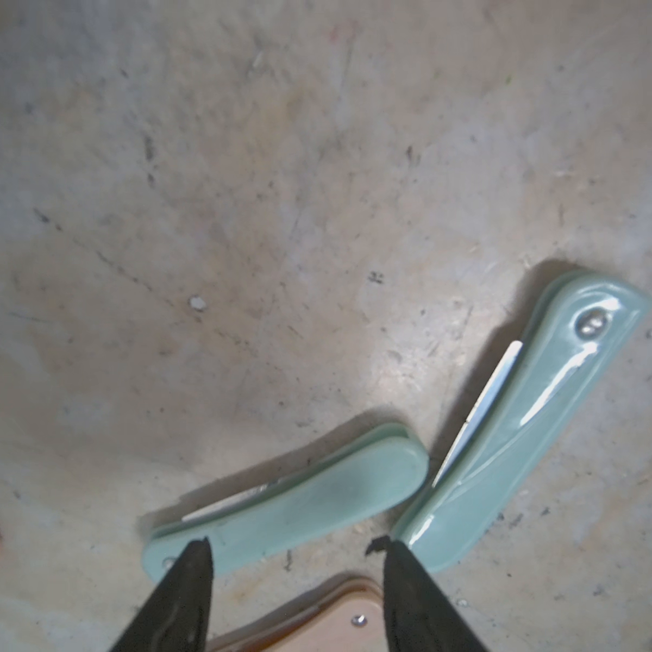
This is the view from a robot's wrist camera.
Q: Suppose you tipped the photo onto its side so its top edge faced right. Which of the teal knife at [294, 508] or the pink knife at [321, 621] would sit nearer the right edge?
A: The teal knife
Q: Reading the image line by line, starting at the top like a page of text, which of the pink knife at [321, 621] or the teal knife at [294, 508] comes later?
A: The pink knife
